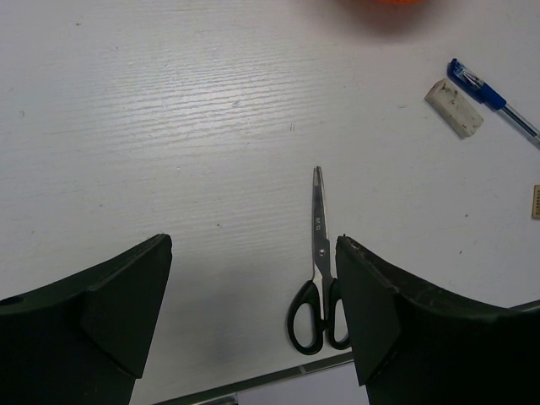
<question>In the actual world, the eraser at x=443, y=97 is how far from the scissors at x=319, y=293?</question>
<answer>7.9 inches</answer>
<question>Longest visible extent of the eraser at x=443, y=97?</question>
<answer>2.2 inches</answer>
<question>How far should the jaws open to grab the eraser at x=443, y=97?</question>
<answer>0.9 inches</answer>
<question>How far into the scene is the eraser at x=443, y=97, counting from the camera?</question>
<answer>11.2 inches</answer>
